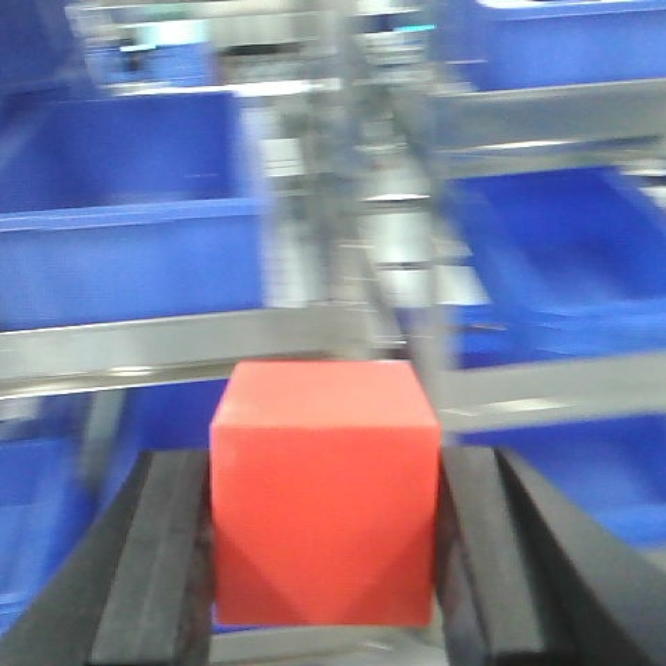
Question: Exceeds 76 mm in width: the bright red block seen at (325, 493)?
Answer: nope

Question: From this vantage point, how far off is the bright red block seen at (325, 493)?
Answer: Approximately 10.2 cm.

